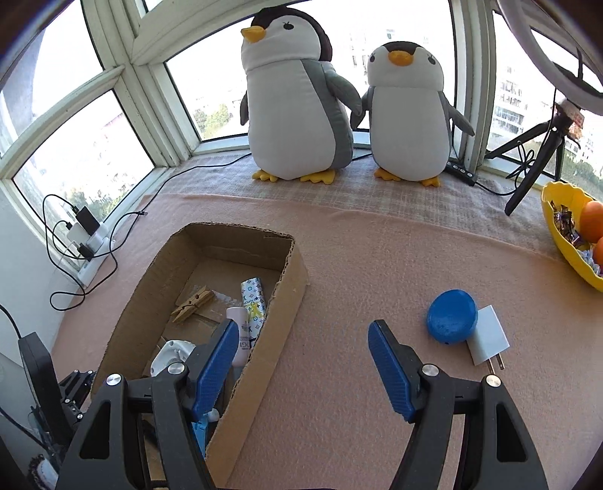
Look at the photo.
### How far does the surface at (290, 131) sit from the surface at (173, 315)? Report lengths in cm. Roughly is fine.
29 centimetres.

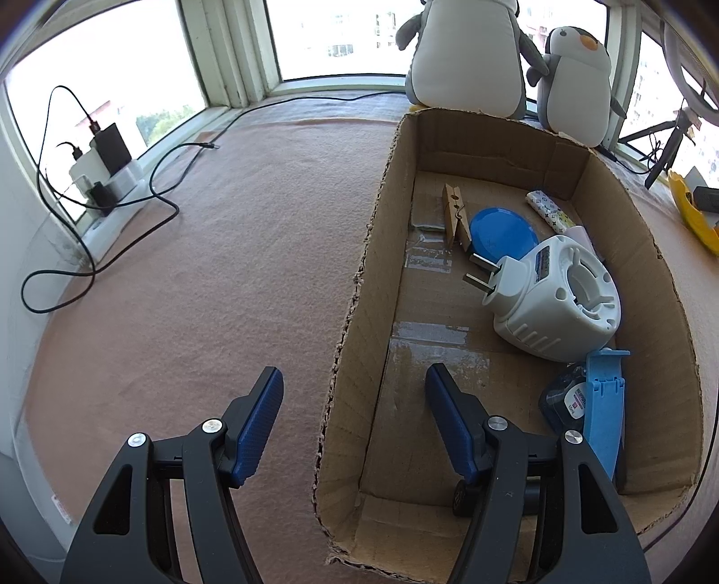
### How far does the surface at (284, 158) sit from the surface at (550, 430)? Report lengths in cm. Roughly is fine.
32 centimetres.

